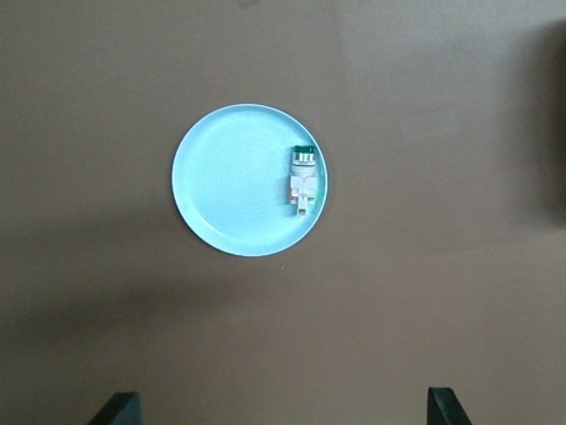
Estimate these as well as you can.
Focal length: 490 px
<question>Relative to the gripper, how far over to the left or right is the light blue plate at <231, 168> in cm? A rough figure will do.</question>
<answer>left by 9 centimetres</answer>
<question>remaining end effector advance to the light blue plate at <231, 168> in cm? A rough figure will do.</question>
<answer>43 centimetres</answer>
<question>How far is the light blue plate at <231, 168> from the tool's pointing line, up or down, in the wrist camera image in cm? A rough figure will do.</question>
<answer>up by 8 centimetres</answer>
